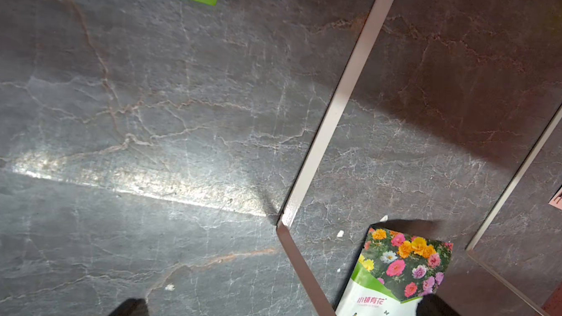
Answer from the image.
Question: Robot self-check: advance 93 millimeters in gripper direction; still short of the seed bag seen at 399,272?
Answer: yes

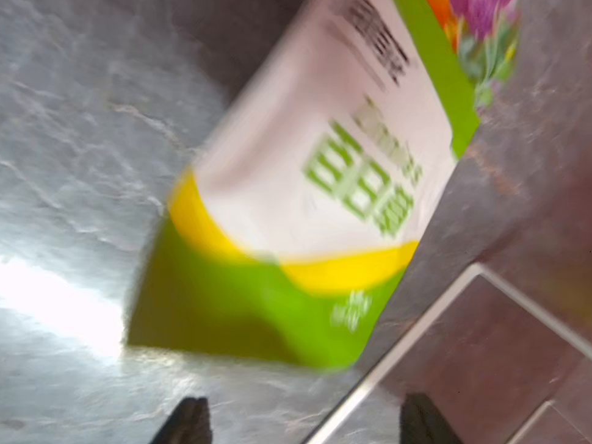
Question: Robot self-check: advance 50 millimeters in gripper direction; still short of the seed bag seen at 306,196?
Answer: no

